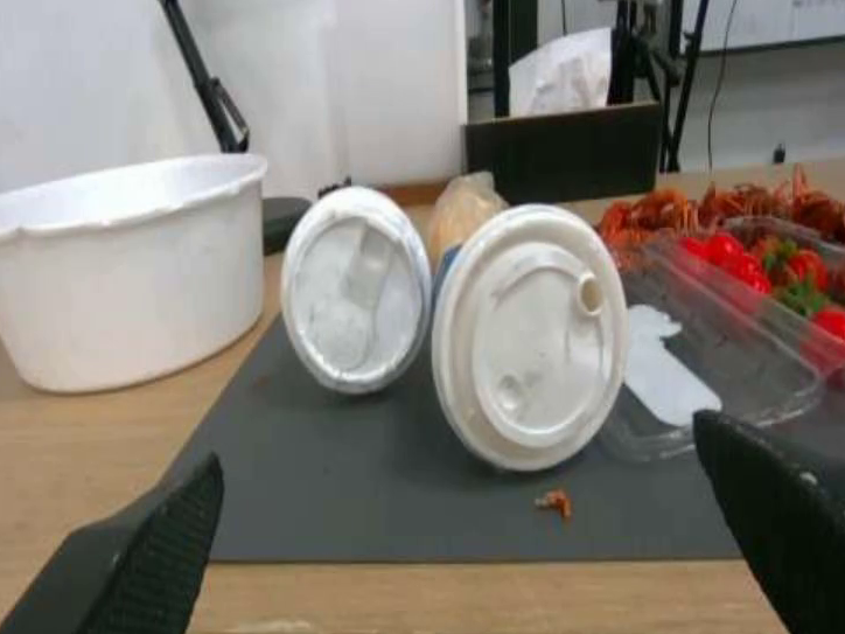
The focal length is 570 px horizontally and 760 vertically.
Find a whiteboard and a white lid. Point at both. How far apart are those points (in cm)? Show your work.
Whiteboard: at (782, 8), depth ≈ 218.0 cm
White lid: at (530, 339), depth ≈ 23.8 cm
Gap across the image ≈ 180.9 cm
Depth gap = 218.0 − 23.8 = 194.2 cm
Total distance = √(gap across the image² + depth gap²) = √(180.9² + 194.2²) = 265.4 cm
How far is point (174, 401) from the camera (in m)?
0.373
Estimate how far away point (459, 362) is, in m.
0.240
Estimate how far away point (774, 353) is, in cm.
29.6
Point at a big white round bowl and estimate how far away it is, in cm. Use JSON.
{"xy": [117, 274], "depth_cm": 35.5}
